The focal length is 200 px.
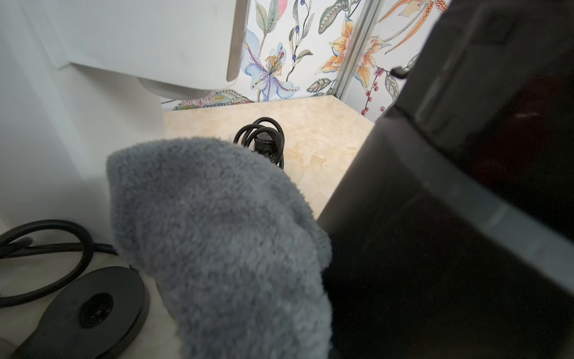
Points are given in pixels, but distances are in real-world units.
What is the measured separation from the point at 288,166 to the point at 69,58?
0.865ft

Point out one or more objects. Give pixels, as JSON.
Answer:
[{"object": "cloth", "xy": [217, 242]}]

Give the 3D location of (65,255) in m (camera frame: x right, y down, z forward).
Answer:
(-0.189, 0.065, 0.173)

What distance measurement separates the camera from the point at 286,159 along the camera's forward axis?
346 mm

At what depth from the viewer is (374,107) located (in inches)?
24.95

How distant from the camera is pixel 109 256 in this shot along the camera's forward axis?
0.582 ft

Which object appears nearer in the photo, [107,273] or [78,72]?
[78,72]

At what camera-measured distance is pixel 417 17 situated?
19.59 inches

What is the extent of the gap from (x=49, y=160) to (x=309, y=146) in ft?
1.105

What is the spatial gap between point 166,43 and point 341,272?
5.03 inches

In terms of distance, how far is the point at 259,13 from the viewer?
39.5 centimetres

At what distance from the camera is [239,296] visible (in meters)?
0.052

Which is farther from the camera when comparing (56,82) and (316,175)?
(316,175)

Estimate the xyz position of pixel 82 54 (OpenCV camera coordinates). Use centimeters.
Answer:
(-10.4, -5.8, 10.3)

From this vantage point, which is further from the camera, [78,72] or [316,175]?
[316,175]

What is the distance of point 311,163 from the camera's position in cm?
35.6

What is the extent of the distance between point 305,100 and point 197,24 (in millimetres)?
485

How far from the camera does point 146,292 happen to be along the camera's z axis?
0.542 ft
